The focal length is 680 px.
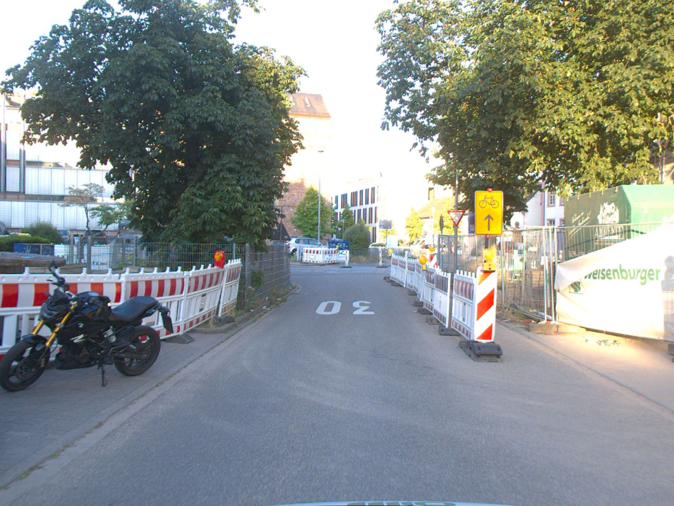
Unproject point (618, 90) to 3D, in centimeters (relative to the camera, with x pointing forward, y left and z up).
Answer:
(1343, -565, 312)

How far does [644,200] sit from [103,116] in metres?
12.1

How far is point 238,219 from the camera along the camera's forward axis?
16099mm

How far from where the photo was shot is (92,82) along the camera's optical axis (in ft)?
56.4

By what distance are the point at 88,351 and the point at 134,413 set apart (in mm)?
1409

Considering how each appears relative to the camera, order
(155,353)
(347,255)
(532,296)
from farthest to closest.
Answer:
(347,255), (532,296), (155,353)

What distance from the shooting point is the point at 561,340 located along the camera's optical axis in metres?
11.7

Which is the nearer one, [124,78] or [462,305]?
[462,305]

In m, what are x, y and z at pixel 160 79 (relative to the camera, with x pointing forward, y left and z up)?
(14.81, 3.80, 3.56)

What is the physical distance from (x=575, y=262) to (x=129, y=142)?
1048cm

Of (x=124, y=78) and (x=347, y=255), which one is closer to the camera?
(x=124, y=78)

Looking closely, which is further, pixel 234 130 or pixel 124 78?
pixel 234 130

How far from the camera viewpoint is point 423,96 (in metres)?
15.9

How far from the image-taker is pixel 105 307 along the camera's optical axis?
7133 mm

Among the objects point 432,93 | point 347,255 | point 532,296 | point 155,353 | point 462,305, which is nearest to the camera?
point 155,353

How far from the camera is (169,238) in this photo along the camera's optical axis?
53.1 ft

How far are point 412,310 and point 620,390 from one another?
29.8 feet

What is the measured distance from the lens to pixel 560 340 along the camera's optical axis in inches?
465

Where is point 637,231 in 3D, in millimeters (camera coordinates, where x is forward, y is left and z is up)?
(11581, -5197, 357)

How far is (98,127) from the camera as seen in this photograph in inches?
693

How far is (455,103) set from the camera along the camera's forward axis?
16.0m

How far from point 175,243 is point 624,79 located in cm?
1015

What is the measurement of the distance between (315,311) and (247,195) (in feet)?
10.1
